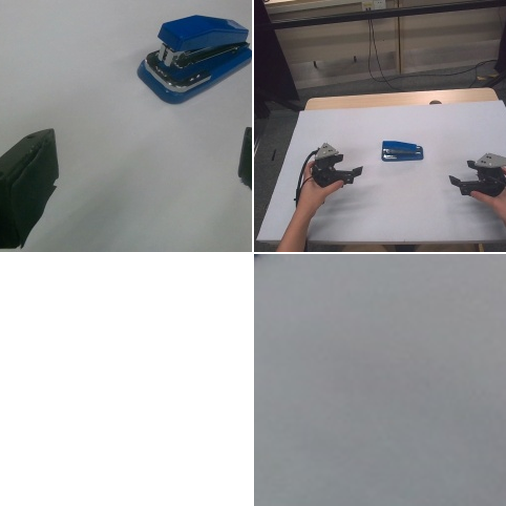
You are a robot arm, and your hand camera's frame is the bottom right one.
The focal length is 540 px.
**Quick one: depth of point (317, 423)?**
approx. 15.6 centimetres

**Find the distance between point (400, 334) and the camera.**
approx. 18.3 centimetres

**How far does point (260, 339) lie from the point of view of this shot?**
approx. 17.6 centimetres

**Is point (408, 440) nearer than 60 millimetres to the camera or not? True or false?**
false

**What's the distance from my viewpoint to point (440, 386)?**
approx. 16.9 centimetres

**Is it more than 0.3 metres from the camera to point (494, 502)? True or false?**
false

